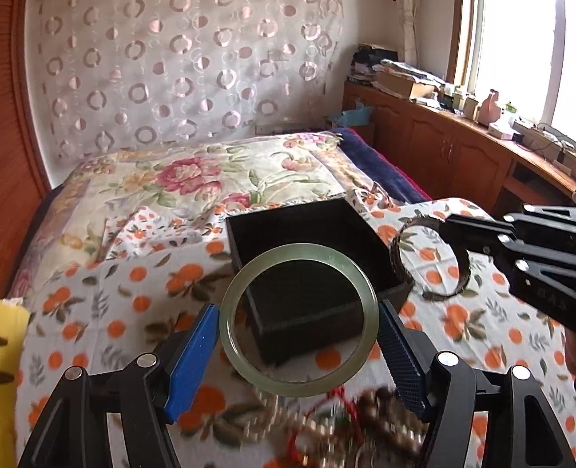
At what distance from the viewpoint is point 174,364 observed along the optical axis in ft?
0.229

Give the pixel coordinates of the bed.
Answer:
(120,314)

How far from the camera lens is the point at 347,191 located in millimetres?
888

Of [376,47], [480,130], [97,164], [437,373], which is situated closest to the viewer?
[437,373]

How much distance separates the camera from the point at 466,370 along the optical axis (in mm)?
59

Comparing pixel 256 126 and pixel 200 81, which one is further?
pixel 256 126

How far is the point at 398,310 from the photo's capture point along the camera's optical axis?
217 mm

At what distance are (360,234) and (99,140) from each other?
2.093 m

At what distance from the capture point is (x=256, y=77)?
1775 millimetres

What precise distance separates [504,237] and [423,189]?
63.44 inches

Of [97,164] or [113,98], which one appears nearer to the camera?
[97,164]

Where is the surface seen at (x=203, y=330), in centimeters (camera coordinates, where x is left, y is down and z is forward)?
(3.1, 3.5, 9.3)

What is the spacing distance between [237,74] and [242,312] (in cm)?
194.9

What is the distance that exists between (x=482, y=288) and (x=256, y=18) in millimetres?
2054

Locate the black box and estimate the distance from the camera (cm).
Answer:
[311,270], 26.8 cm

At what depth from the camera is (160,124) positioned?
1.729 meters

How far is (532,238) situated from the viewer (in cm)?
13.3

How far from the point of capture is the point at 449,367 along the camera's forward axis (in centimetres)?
6.1

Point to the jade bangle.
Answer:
(298, 319)

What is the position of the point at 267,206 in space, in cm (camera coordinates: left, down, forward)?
(6.4, -8.5, 85.5)
